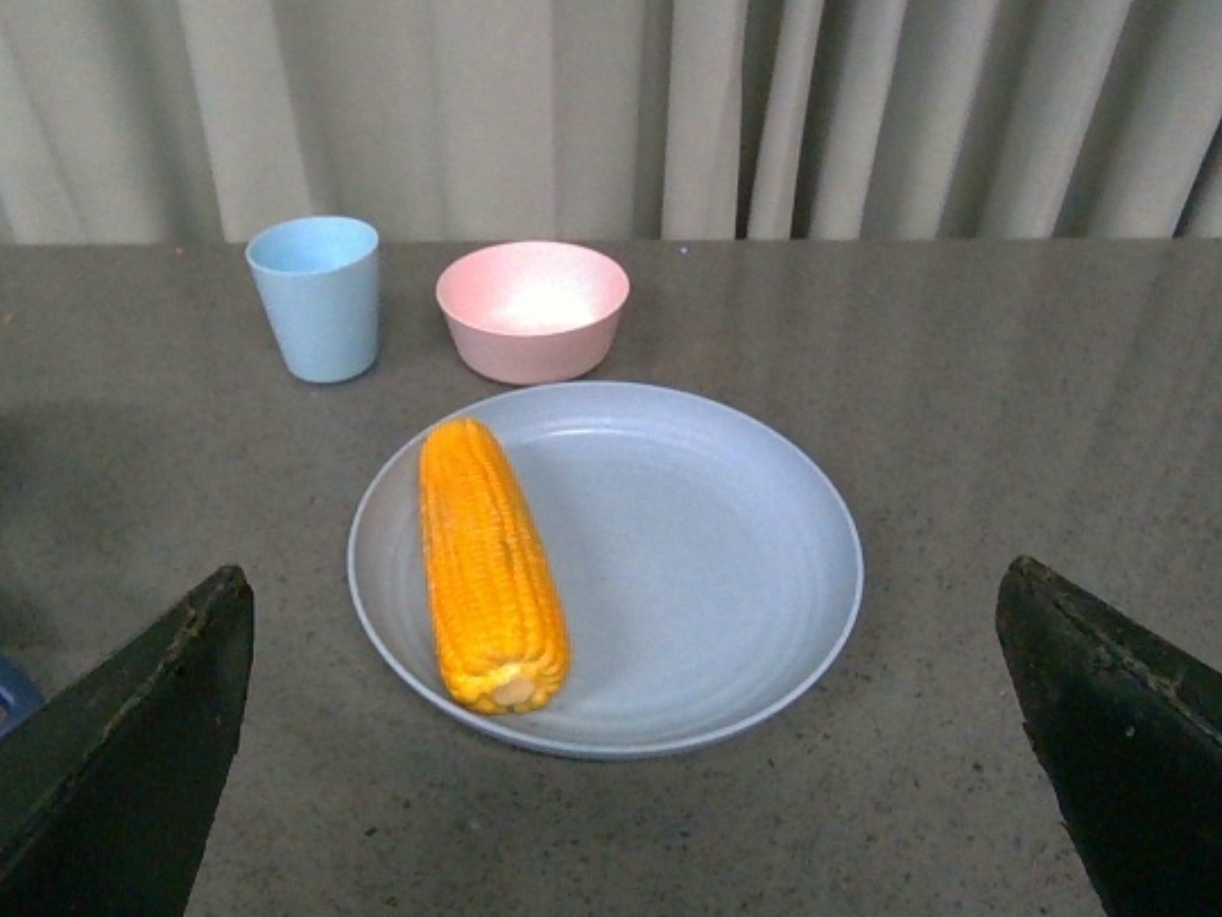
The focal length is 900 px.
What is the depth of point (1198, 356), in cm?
57.4
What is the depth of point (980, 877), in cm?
29.9
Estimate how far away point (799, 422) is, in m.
0.514
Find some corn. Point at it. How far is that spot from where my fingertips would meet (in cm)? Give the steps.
Where the fingertips would meet: at (619, 586), depth ~ 10.0 cm
Corn: at (498, 628), depth ~ 33.5 cm
Forward = object depth - fingertip depth = 33.5 - 10.0 = 23.5 cm
Right of the fingertips ~ -2.6 cm
Down from the fingertips ~ 6.8 cm
Distance = sqrt(forward**2 + right**2 + down**2) = sqrt(23.5**2 + (-2.6)**2 + 6.8**2) = 24.6 cm
